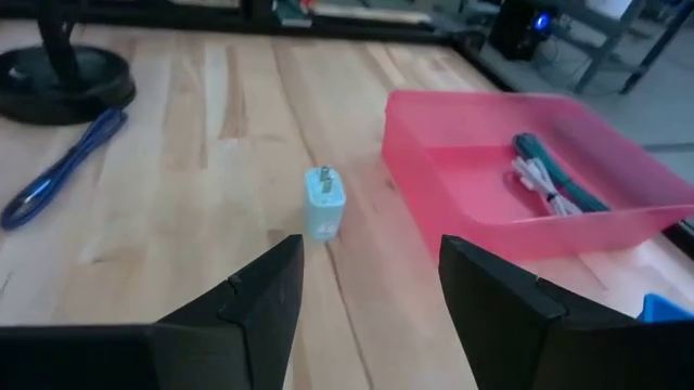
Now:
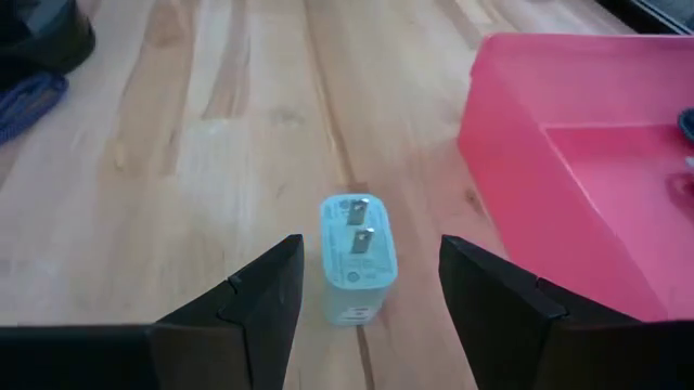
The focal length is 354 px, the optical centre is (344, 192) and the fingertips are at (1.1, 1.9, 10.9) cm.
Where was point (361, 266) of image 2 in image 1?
[327, 198]
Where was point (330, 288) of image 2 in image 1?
[312, 209]
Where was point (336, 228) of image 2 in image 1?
[314, 182]
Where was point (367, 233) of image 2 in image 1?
[329, 180]
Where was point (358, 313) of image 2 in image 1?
[326, 228]
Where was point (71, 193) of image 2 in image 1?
[144, 180]
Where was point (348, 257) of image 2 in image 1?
[321, 194]
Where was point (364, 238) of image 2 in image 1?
[328, 184]
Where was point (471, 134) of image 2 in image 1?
[388, 149]
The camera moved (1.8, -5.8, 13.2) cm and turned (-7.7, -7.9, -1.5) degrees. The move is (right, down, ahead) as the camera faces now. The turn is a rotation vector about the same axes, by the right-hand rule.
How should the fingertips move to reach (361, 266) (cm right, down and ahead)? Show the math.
Same point in image 1: (327, 198)
Lens distortion: small
Without the rotation = (327, 198) rotated by (7.7, 7.9, 1.5) degrees = (377, 150)
Parallax in y = 150 - 266 = -116 px
Pixels from centre = 150 - 192 = -42 px
Depth = (focal length · move down - pixels from centre · move ahead) / parallax = (354 · (-5.8) - (-42) · 13.2) / (-116) = (-2053.2 - (-554.4)) / (-116) = -1498.8 / (-116) = 12.9 cm
Right of the camera = (x - centre x) · depth / focal length = (361 - 344) · 12.9 / 354 = 0.6 cm
Down from the camera = (y - centre y) · depth / focal length = (266 - 192) · 12.9 / 354 = 2.7 cm
From the fingertips = (right, down, depth) - fingertips = (0.6, 2.7, 12.9) - (1.1, 1.9, 10.9) = (-0.5, 0.8, 2.0) cm
Would the fingertips close on that exact spot? no
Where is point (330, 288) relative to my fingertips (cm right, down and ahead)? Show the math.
Same point in image 1: (312, 209)
Lens distortion: small
Without the rotation = (312, 209) rotated by (7.7, 7.9, 1.5) degrees = (361, 161)
Parallax in y = 161 - 288 = -127 px
Pixels from centre = 161 - 192 = -31 px
Depth = (focal length · move down - pixels from centre · move ahead) / parallax = (354 · (-5.8) - (-31) · 13.2) / (-127) = (-2053.2 - (-409.2)) / (-127) = -1644 / (-127) = 12.9 cm
Right of the camera = (x - centre x) · depth / focal length = (330 - 344) · 12.9 / 354 = -0.5 cm
Down from the camera = (y - centre y) · depth / focal length = (288 - 192) · 12.9 / 354 = 3.5 cm
From the fingertips = (right, down, depth) - fingertips = (-0.5, 3.5, 12.9) - (1.1, 1.9, 10.9) = (-1.6, 1.6, 2.0) cm
Would the fingertips close on that exact spot? no
